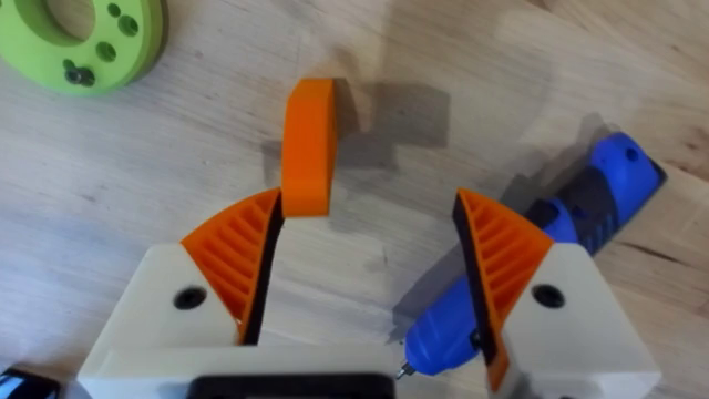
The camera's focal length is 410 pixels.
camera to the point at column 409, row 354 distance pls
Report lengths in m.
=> around 0.293 m
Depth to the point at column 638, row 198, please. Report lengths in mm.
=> around 251 mm
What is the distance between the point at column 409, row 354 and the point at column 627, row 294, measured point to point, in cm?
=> around 17.5 cm
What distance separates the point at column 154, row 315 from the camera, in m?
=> around 0.115 m
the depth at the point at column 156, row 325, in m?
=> around 0.112 m
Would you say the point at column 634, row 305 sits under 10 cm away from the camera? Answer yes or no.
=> no
